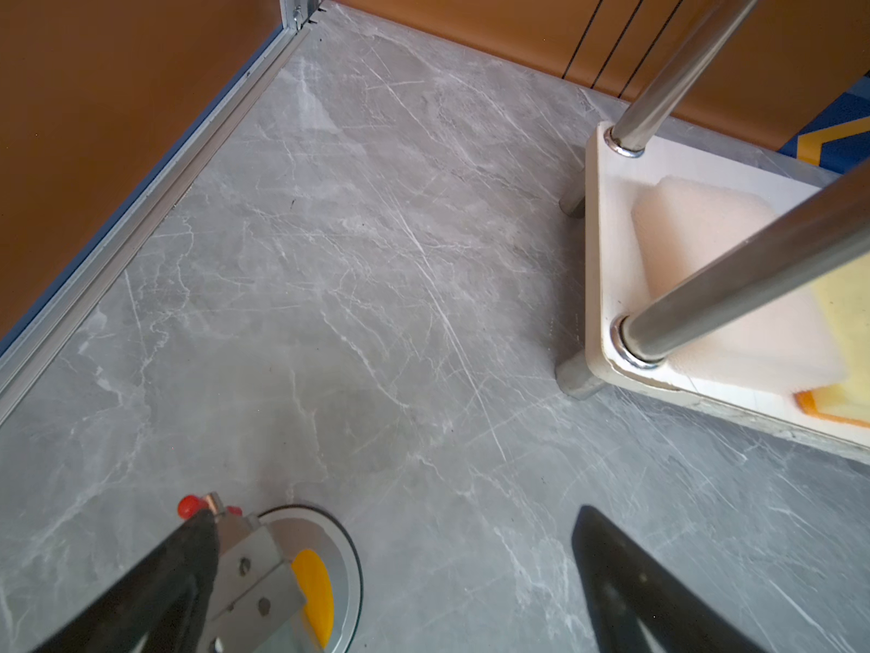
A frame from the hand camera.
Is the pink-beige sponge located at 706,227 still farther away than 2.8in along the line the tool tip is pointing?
yep
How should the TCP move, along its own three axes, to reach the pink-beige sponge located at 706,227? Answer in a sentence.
The fingertips will meet the pink-beige sponge located at 706,227 after a gripper-frame move of 17.2cm to the right, 4.1cm up and 13.6cm forward.
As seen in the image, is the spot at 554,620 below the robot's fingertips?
Yep.
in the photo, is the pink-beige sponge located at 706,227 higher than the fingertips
Yep.
